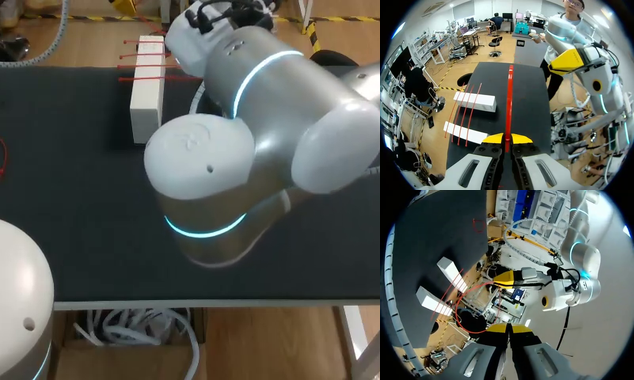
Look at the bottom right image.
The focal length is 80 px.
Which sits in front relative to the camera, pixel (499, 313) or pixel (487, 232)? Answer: Pixel (487, 232) is closest.
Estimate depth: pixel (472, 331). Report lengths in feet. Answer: Roughly 4 feet.
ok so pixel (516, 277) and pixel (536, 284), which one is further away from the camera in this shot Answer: Pixel (536, 284) is deeper.
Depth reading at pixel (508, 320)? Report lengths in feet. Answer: Depth: 19 feet.
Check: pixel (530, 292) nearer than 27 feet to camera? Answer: Yes.
